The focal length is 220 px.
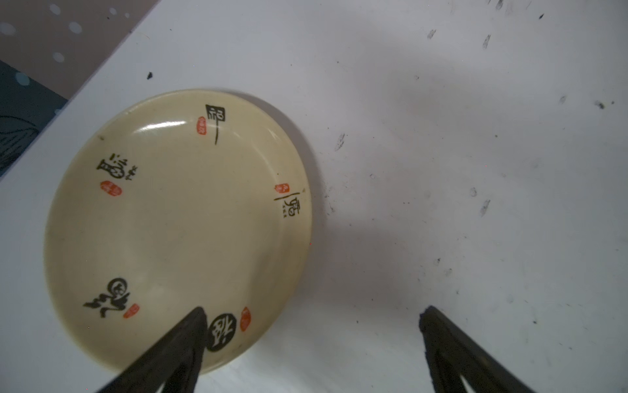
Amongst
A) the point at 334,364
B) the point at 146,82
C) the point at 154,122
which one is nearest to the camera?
the point at 334,364

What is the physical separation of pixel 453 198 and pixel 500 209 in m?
0.03

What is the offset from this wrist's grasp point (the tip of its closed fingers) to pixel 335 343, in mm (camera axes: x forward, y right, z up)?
(28, 13, -27)

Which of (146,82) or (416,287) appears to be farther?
(146,82)

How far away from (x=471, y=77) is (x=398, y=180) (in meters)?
0.09

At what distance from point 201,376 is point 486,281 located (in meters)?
0.17

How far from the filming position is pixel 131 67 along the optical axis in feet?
0.54

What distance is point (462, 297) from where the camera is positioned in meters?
0.12

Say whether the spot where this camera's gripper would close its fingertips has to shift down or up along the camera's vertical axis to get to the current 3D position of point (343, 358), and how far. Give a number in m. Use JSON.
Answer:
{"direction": "down", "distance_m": 0.034}

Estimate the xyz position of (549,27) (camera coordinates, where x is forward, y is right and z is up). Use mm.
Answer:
(163, 176, 114)

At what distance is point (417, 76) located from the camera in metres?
0.16

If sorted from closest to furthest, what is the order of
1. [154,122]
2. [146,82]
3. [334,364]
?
1. [334,364]
2. [154,122]
3. [146,82]

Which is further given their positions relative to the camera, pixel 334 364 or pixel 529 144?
pixel 529 144

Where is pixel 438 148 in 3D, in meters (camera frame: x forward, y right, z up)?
(0.144, 0.083, 0.026)

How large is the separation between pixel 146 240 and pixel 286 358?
106 millimetres

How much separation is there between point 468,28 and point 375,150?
0.385ft

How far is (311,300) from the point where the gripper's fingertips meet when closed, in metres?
0.03

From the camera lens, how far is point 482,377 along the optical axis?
0.06 m

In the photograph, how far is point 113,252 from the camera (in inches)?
5.20

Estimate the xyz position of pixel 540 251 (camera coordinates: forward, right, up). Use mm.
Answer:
(129, 134, -33)

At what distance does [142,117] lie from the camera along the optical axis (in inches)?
5.51

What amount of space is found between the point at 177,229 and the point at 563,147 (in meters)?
0.25

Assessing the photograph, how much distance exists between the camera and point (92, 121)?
0.515 ft

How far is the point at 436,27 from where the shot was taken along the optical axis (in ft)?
0.54

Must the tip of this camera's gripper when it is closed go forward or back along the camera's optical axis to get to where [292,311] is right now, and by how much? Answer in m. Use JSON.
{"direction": "forward", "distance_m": 0.032}

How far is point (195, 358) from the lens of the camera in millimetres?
86
